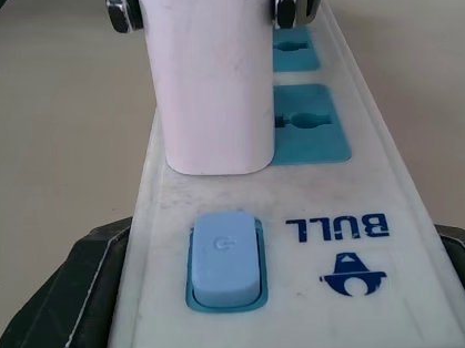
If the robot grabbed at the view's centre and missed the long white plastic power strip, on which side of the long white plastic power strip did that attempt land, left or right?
left
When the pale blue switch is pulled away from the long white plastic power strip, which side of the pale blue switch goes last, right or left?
right
